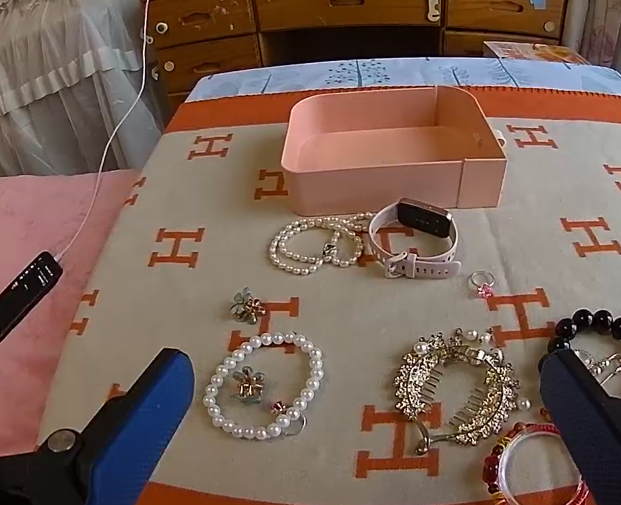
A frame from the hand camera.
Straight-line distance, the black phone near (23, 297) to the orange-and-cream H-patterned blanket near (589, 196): 0.726 metres.
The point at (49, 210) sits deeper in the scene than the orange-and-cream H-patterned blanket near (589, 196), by 0.330 metres.
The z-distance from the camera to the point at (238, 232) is 0.343 metres.
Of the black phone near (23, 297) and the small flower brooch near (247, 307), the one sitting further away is the black phone.
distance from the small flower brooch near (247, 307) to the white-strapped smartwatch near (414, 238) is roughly 0.135 metres
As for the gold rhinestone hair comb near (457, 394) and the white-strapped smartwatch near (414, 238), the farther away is the white-strapped smartwatch.
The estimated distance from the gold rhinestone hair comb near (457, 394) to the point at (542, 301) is 0.093 metres.
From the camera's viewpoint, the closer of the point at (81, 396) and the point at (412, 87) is the point at (81, 396).
